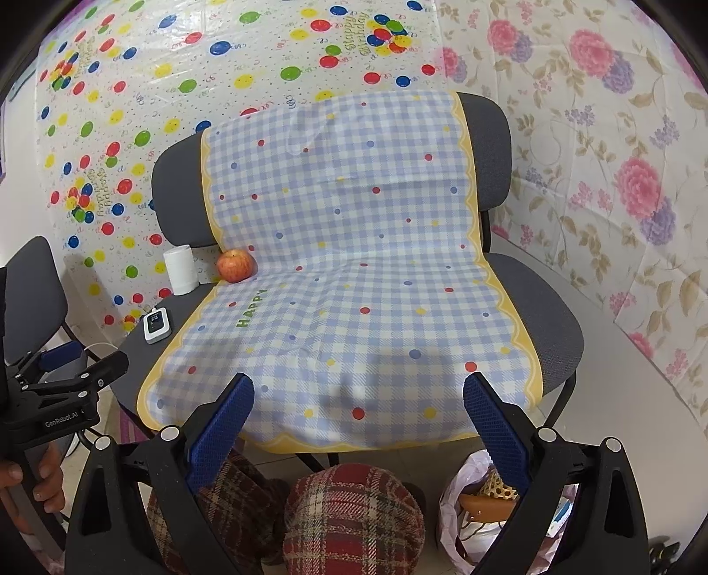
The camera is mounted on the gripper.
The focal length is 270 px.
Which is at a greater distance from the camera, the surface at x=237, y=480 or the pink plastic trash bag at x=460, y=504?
The pink plastic trash bag at x=460, y=504

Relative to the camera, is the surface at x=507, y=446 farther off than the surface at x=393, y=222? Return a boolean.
False

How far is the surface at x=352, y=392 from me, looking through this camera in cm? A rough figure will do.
Roughly 31 centimetres

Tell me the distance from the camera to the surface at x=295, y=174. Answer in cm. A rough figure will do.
Roughly 48 centimetres

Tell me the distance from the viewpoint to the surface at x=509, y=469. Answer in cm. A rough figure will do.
Roughly 6 centimetres

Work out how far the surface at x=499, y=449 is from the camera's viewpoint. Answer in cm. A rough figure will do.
Roughly 7 centimetres

